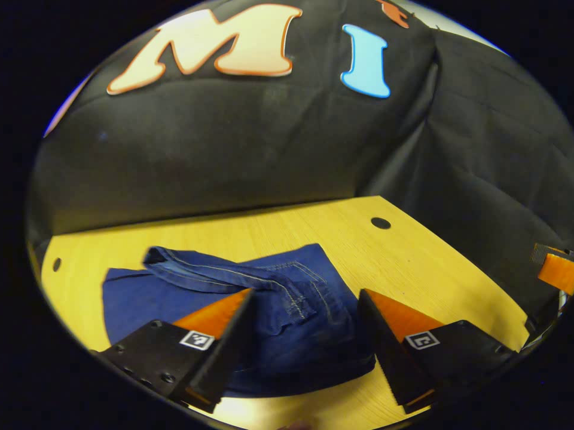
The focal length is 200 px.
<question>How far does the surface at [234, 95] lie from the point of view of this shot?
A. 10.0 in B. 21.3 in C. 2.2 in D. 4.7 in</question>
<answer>A.</answer>
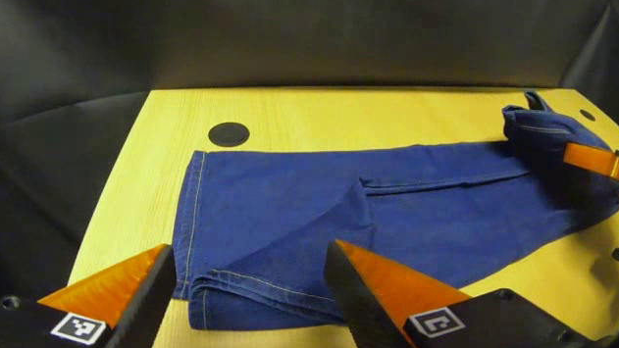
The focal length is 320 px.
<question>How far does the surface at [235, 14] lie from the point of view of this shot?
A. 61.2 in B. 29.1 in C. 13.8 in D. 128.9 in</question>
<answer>C.</answer>
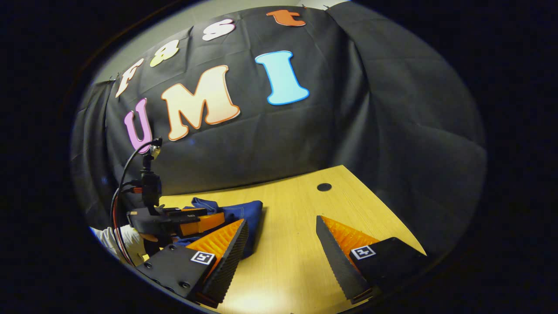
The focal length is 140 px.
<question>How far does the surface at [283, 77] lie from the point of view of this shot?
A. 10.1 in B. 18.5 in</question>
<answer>B.</answer>
